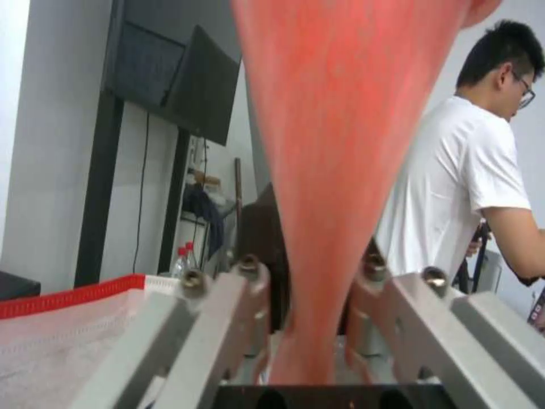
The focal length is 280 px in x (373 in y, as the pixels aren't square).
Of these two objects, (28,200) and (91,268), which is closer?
(28,200)

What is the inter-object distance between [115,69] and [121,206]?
0.448m

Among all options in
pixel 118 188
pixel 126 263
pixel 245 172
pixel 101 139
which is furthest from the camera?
pixel 245 172

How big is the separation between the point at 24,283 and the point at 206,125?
64.1 centimetres

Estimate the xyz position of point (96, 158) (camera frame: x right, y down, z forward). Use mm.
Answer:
(-447, -91, 669)

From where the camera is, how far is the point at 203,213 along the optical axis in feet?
5.042

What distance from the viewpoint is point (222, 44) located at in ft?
3.263

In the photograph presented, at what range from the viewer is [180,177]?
1173 millimetres

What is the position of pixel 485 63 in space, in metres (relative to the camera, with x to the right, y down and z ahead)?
(0.634, -0.326, 0.815)

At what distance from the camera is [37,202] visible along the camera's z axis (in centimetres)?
61.8

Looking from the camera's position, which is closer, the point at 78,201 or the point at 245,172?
the point at 78,201

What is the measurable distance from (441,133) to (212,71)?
744 mm

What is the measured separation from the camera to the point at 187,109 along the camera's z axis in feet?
2.607

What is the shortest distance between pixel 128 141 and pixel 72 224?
8.80 inches

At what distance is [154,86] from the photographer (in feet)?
1.940

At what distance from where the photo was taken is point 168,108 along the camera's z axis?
2.236ft

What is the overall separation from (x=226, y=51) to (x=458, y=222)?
0.909 meters

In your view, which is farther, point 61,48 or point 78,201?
point 78,201

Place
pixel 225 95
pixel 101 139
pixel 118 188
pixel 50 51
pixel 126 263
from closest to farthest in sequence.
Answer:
1. pixel 50 51
2. pixel 101 139
3. pixel 118 188
4. pixel 126 263
5. pixel 225 95

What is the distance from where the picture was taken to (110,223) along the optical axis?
784 millimetres

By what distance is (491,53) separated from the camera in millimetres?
809

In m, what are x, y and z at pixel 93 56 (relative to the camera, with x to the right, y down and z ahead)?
(-0.460, -0.285, 0.674)

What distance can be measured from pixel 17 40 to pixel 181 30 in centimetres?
31.3
